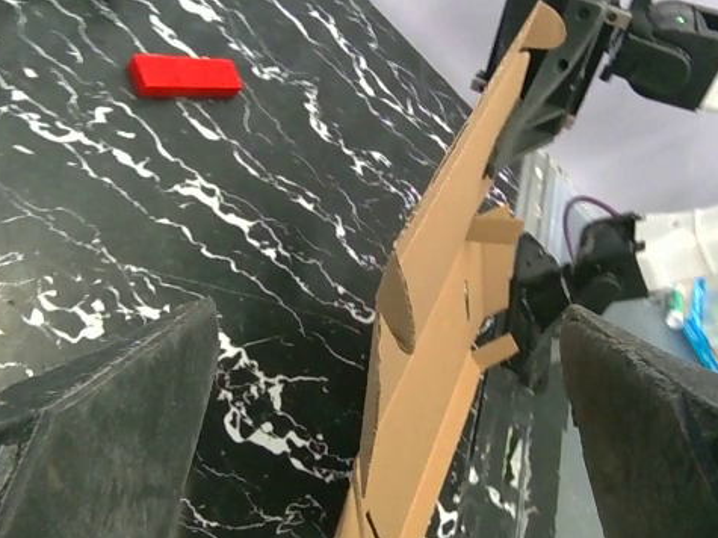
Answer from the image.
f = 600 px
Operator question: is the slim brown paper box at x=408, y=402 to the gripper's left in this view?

No

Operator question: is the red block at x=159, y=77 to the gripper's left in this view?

Yes

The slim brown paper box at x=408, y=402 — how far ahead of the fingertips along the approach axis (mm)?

Roughly 85 millimetres

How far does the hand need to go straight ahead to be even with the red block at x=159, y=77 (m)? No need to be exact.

Roughly 0.29 metres

